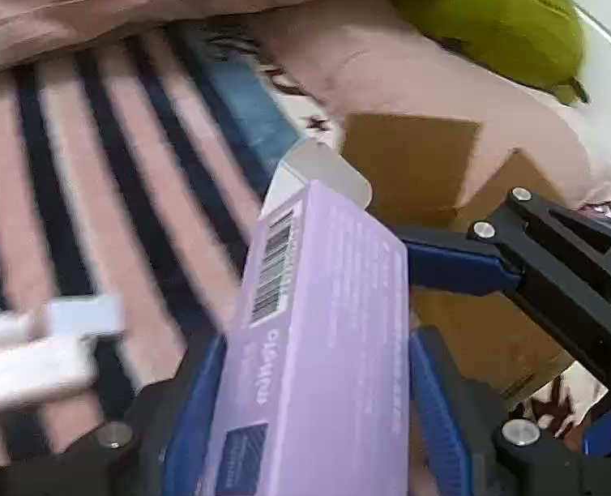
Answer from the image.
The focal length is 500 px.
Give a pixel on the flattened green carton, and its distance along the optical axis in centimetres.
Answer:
I can't find the flattened green carton in this picture.
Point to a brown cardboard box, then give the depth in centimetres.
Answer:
(416, 164), 33.8 centimeters
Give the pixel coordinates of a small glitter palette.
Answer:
This photo doesn't show any small glitter palette.
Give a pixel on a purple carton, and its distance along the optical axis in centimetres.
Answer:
(319, 375), 9.7 centimeters
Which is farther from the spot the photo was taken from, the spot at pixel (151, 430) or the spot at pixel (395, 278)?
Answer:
The spot at pixel (395, 278) is further.
